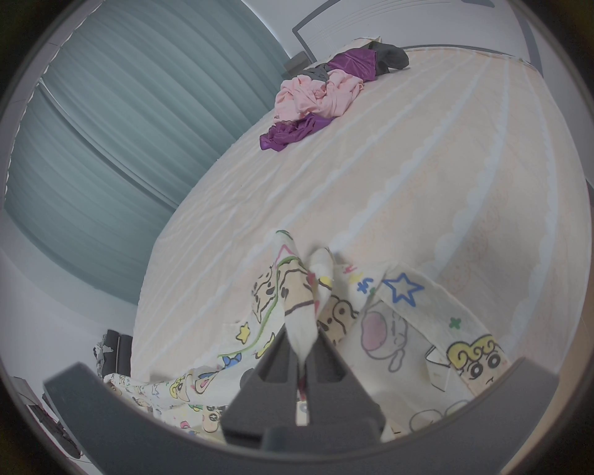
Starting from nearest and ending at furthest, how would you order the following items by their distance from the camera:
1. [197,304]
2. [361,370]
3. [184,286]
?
1. [361,370]
2. [197,304]
3. [184,286]

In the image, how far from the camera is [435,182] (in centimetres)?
11.9

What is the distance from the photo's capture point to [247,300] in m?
0.177

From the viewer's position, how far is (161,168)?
1.044m

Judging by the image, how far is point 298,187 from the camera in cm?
23.0

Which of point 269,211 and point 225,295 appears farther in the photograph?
point 269,211

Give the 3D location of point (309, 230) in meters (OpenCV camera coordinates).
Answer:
(0.014, -0.009, 0.179)

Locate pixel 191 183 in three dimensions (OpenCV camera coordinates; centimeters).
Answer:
(-96.8, -50.2, 125.7)

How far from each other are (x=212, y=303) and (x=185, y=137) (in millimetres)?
1494

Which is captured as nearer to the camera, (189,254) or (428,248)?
(428,248)

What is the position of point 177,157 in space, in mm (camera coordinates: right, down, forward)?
(-1035, -699, 1077)

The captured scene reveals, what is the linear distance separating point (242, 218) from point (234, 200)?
0.332 feet

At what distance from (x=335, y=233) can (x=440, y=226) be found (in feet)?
0.318

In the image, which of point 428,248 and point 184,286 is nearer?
point 428,248

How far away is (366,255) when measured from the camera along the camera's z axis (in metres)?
0.130

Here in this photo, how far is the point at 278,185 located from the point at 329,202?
0.392 feet

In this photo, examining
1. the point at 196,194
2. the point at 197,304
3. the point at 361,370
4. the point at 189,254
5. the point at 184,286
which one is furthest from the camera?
the point at 196,194

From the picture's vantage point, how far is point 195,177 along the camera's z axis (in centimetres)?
124.3

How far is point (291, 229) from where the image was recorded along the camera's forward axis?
19.7cm

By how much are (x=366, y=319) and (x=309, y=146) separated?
300 millimetres

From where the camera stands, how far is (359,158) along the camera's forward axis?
0.192 meters

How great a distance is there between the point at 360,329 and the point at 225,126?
162.8cm

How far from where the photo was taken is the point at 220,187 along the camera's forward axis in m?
0.492
